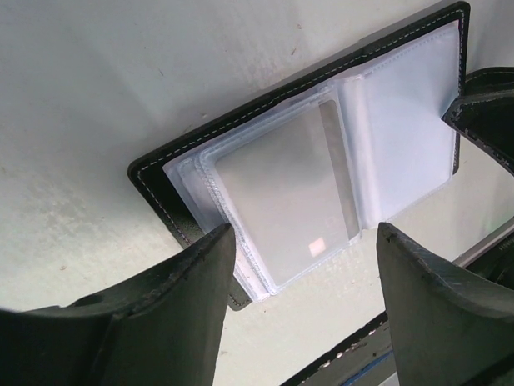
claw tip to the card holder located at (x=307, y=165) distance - 2.9 cm
